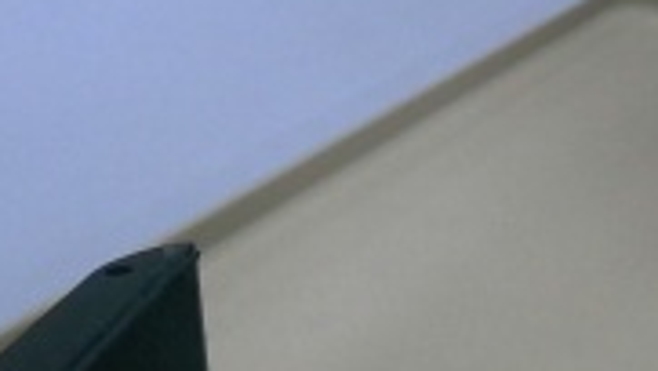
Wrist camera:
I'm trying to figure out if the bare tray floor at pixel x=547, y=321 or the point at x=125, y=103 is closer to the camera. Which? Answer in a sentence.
The bare tray floor at pixel x=547, y=321 sits closer.
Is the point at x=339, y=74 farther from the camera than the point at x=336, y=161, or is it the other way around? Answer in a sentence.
The point at x=339, y=74 is the farther one.
